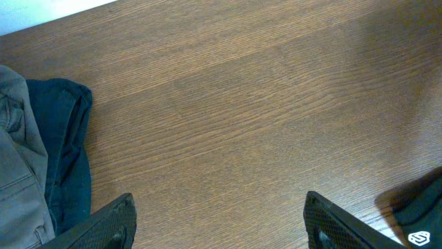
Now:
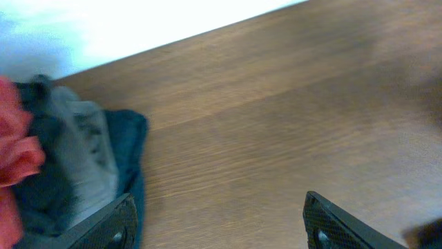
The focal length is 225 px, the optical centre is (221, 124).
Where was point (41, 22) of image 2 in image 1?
out of view
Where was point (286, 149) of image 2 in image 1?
[254, 118]
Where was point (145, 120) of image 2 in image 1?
[88, 91]
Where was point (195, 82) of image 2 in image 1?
[147, 46]
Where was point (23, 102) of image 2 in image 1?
out of view
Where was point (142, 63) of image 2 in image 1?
[82, 26]
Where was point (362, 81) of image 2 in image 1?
[334, 40]
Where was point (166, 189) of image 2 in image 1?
[116, 171]
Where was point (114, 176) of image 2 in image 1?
[44, 158]
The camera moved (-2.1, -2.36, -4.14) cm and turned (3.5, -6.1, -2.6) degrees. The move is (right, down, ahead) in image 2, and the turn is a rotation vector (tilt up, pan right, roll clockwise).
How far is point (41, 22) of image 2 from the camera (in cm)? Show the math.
Same point in image 1: out of view, so can't triangulate
Depth ≈ 29.2 cm
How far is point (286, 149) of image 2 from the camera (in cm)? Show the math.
Same point in image 1: (254, 118)
Lens distortion: small
With the camera's turn undone = (254, 118) rotated by (-3.5, 6.1, 2.6) degrees = (279, 134)
Parallax in y = 134 - 149 = -15 px
Pixels from centre = 134 - 124 = 10 px
Depth = (focal length · move down - pixels from centre · move ahead) / parallax = (225 · (-2.36) - 10 · (-4.14)) / (-15) = (-531 - (-41.4)) / (-15) = -489.6 / (-15) = 32.6 cm
